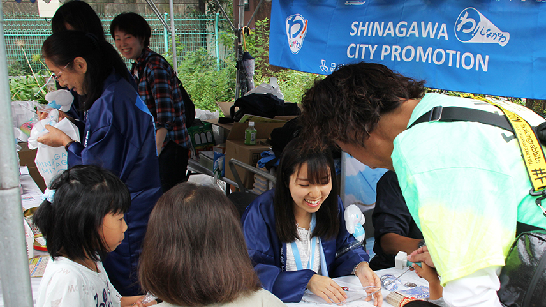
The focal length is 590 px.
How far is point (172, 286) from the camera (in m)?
1.42
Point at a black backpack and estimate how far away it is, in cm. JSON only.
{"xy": [187, 106], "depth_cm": 365.2}
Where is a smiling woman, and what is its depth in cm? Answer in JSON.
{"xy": [108, 136], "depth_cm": 231.5}
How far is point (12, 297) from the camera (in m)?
1.24
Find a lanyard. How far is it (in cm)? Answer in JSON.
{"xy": [311, 252], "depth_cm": 228.0}
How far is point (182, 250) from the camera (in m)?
1.43
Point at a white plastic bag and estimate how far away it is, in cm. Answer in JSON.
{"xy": [50, 153], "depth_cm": 244.3}
